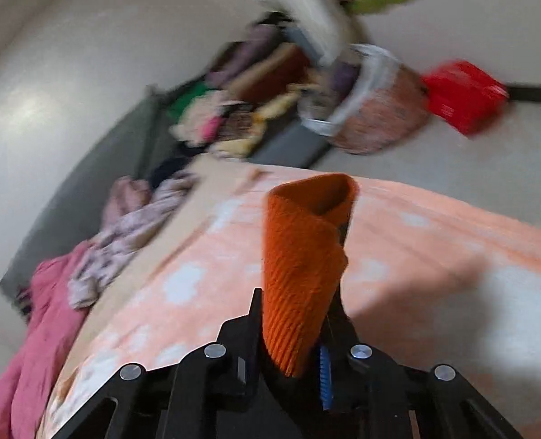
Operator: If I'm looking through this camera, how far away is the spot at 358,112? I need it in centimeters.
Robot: 111.4 cm
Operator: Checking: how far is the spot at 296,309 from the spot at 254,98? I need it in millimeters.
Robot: 1572 mm
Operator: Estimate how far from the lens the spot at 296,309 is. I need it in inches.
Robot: 3.2 in
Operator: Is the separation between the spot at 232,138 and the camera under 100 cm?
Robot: no
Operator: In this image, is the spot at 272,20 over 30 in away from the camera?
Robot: yes
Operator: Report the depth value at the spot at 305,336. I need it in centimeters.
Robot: 8.0 cm
